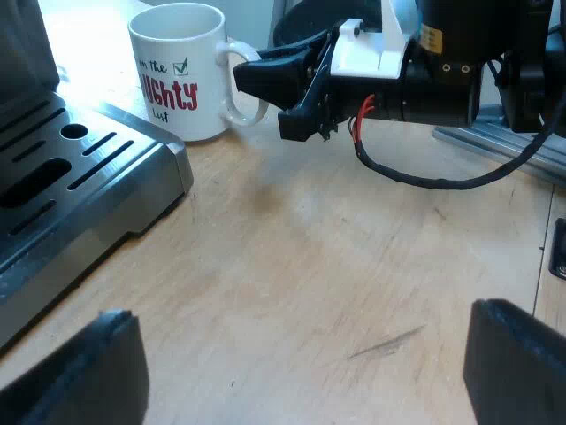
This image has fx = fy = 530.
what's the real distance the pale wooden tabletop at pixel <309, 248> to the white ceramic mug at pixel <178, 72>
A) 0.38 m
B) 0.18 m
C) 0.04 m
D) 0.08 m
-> B
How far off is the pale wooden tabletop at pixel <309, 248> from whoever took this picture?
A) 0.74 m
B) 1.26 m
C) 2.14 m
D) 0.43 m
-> D
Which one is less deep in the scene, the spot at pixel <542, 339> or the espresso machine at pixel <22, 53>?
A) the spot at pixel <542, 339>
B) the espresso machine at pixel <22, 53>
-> A
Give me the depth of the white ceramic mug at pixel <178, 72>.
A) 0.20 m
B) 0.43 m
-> B
